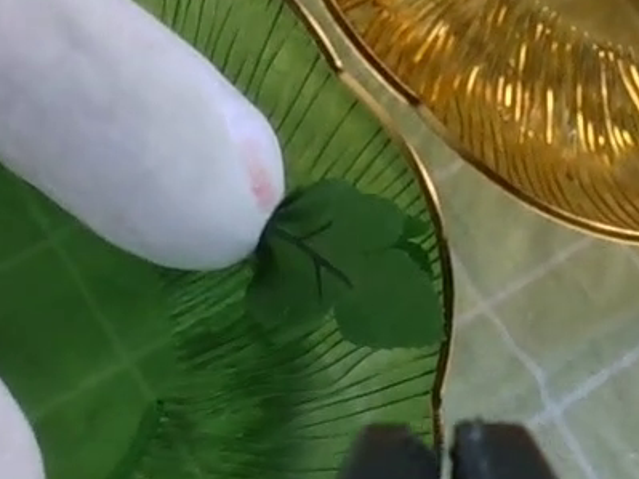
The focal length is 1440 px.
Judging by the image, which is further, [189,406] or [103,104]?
[189,406]

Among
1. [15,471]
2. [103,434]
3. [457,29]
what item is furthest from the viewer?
[457,29]

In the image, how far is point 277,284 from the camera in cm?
37.8

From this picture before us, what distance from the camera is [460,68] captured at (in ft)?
1.396

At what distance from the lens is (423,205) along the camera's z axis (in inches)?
15.17

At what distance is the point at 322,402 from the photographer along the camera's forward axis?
0.402m

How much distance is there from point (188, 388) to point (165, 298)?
2.6cm

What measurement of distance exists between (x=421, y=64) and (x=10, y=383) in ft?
0.472

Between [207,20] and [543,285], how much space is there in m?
0.125

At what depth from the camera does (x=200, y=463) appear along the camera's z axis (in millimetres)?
399

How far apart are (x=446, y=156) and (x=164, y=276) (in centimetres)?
9.0

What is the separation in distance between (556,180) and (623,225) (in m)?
0.028

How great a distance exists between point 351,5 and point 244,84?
37 millimetres

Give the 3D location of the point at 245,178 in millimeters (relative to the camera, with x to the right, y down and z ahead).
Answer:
(-19, -16, 370)

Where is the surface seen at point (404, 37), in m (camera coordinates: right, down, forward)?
(0.024, -0.058, 0.413)

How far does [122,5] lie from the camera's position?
37.2 cm

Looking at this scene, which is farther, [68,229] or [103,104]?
[68,229]

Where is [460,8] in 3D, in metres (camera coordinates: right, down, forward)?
(0.043, -0.070, 0.436)

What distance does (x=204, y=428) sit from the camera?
40.2cm

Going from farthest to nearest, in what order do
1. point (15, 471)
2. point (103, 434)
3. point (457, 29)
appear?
point (457, 29)
point (103, 434)
point (15, 471)

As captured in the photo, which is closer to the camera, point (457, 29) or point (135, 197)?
point (135, 197)

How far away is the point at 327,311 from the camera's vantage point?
36.6cm

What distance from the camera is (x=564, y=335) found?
0.418 metres
